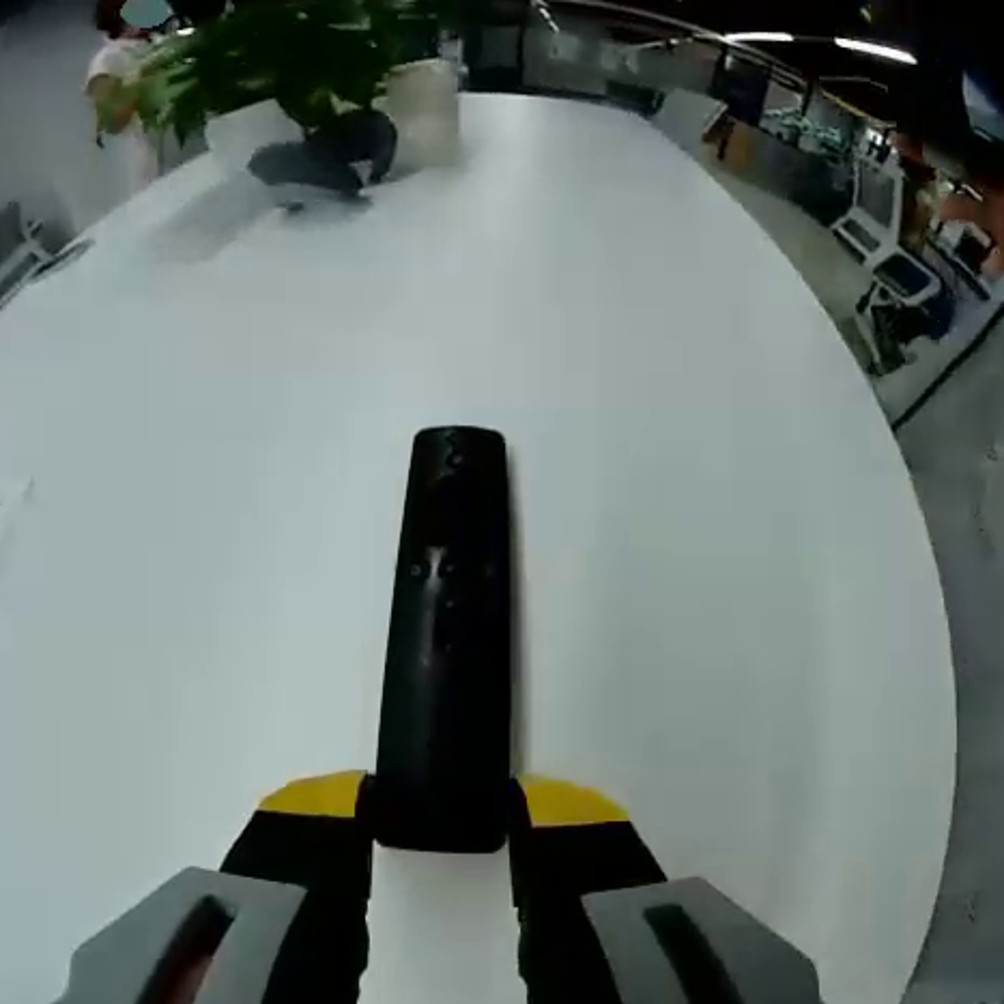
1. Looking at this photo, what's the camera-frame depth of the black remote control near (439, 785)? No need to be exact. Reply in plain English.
Depth: 4 in.
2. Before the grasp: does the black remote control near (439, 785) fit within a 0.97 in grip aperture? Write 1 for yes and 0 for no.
0
